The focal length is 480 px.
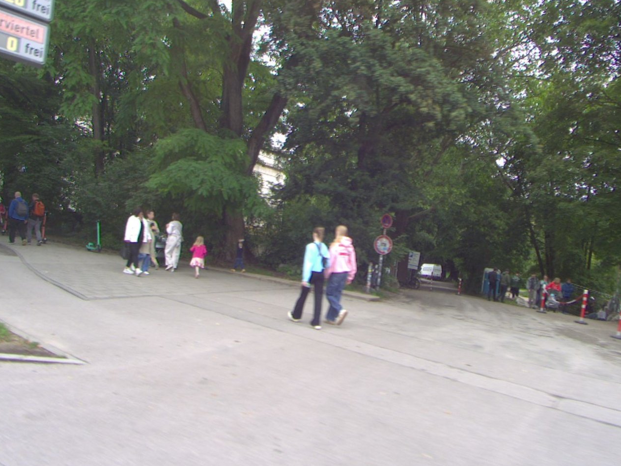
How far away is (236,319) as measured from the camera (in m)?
8.21

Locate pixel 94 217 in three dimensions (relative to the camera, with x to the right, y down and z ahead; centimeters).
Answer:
(-898, -61, 2075)

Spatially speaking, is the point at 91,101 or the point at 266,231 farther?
the point at 266,231

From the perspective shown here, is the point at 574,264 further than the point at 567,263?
Yes

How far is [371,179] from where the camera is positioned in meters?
14.3

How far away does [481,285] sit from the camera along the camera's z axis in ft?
138

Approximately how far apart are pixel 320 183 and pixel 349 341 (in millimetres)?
8910

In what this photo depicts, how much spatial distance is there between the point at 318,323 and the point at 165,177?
7832mm

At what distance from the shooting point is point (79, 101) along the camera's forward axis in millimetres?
13722

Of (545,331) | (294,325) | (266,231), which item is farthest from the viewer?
(266,231)

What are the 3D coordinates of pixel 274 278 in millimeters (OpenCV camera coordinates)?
(-1094, 1364, 15094)

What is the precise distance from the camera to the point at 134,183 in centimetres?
1962

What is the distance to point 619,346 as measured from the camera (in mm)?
10056

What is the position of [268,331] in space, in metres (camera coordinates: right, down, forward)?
(-0.64, 1.49, 7.59)

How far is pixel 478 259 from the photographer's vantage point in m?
42.1

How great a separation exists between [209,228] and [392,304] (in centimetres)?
743

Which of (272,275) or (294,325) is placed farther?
(272,275)

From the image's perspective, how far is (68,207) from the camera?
23.7 meters

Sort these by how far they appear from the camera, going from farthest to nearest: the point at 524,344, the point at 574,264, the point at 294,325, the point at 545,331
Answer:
the point at 574,264 > the point at 545,331 > the point at 524,344 > the point at 294,325

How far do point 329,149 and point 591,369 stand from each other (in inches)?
396

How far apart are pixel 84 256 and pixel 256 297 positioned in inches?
316

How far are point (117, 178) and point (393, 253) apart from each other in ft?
36.7

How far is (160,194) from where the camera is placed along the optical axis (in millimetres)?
16864
